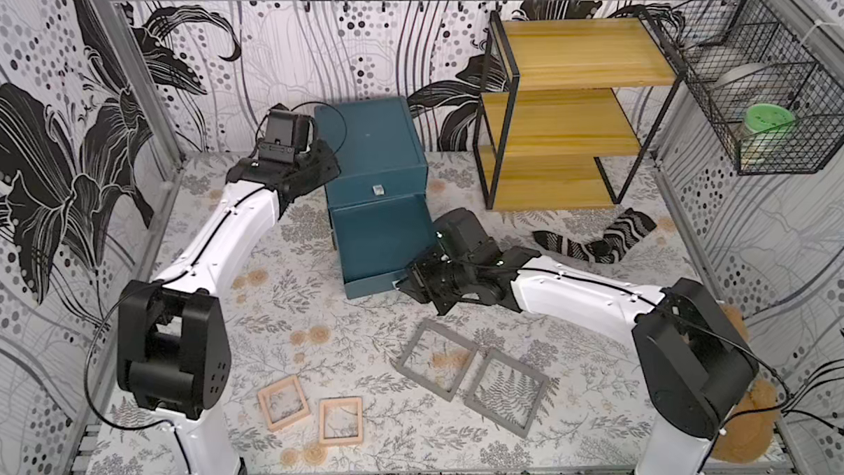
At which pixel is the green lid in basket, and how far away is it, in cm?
(759, 117), 80.9 cm
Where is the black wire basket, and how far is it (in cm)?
(770, 89), 91.0 cm
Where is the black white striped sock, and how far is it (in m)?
(633, 224), 1.075 m
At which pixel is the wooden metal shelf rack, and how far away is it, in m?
(570, 111), 1.081 m
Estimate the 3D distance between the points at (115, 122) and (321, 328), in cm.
58.4
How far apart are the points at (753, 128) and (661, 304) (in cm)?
47.3
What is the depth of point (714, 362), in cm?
50.1
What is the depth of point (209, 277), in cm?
51.0
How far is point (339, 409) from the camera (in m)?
0.860
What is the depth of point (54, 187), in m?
0.833
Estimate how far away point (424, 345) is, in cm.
92.7
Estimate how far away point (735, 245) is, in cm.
101.9
